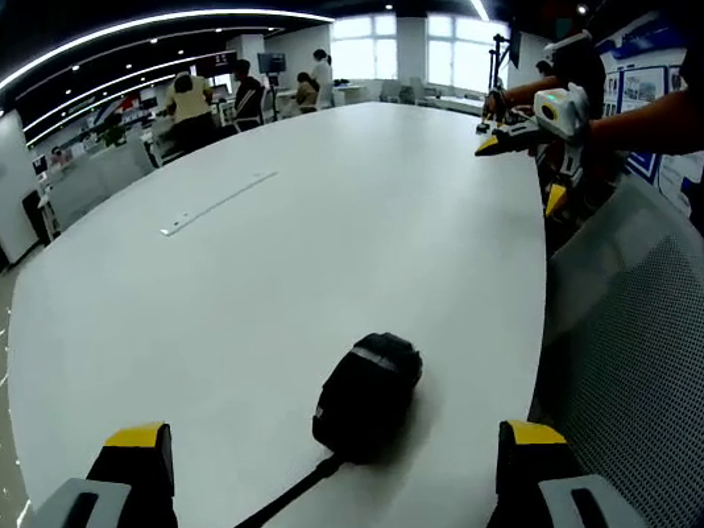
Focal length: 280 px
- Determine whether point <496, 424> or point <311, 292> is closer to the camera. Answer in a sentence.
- Point <496, 424> is closest.
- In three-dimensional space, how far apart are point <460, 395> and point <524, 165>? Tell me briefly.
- Just about 81.1 centimetres.
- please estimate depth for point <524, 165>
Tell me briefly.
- Approximately 72.9 centimetres.
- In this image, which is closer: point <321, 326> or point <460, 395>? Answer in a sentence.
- That would be point <460, 395>.
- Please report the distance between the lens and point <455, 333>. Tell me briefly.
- About 26.3 centimetres.
